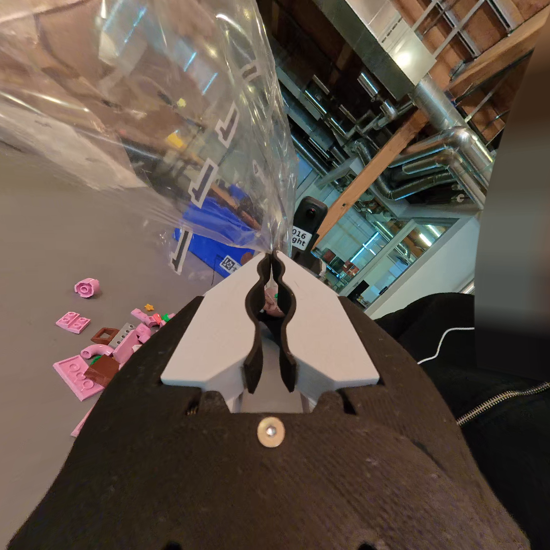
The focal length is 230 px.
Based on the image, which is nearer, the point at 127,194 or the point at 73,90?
the point at 73,90

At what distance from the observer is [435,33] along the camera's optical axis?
7.842 ft

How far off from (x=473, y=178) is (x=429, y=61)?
1.187 meters

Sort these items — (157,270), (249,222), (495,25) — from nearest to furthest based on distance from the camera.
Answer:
(249,222) < (157,270) < (495,25)

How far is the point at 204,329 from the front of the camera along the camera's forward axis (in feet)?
0.262

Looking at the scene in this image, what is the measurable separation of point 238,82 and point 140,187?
0.057m

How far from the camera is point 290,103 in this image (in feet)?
15.382

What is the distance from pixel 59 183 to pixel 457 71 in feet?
12.471

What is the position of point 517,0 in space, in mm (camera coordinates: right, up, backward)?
(2012, 2281, -1917)

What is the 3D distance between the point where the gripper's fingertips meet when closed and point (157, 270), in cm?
25.5

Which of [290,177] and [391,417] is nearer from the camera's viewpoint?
[391,417]

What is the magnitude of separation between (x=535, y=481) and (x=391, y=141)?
10.854 ft

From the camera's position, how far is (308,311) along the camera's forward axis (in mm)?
88

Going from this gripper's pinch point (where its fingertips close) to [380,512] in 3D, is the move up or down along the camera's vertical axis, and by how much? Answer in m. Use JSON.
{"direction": "down", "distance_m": 0.055}

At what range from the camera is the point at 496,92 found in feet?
8.013

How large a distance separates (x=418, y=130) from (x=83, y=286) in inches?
138.82

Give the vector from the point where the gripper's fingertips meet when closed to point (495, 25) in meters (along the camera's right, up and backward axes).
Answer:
(2.014, 2.269, -1.955)

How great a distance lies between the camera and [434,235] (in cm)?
386.8

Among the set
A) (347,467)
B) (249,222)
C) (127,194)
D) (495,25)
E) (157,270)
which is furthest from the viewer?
(495,25)

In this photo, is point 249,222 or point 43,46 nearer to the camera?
point 43,46

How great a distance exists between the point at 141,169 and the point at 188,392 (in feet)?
0.267

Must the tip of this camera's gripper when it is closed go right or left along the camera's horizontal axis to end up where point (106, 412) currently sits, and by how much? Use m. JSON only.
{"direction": "left", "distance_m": 0.042}

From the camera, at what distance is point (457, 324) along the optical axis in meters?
0.323

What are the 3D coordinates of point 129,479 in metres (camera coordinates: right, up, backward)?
(-0.027, -0.038, -0.043)

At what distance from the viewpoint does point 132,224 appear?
0.403 metres

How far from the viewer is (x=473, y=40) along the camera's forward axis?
90.12 inches

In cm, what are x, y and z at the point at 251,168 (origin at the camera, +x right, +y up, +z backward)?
(-1.1, 5.0, -10.7)
